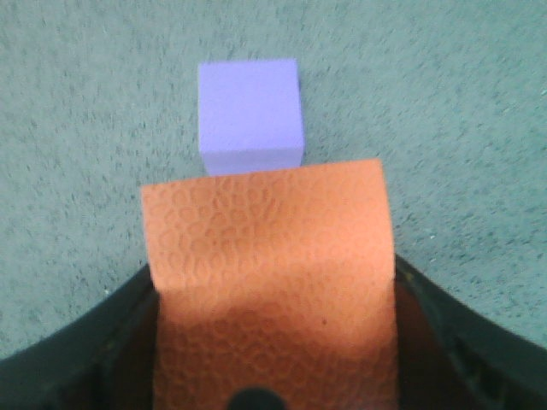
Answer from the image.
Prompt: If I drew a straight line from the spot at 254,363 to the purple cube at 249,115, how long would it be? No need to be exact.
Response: 17 centimetres.

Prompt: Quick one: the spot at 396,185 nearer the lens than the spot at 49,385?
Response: No.

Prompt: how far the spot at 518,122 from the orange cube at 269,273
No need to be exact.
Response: 28 centimetres.

